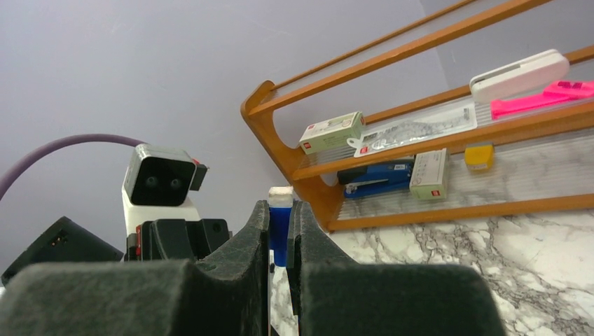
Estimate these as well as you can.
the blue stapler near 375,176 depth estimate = 0.600 m
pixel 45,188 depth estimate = 0.527 m
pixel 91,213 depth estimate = 0.565 m
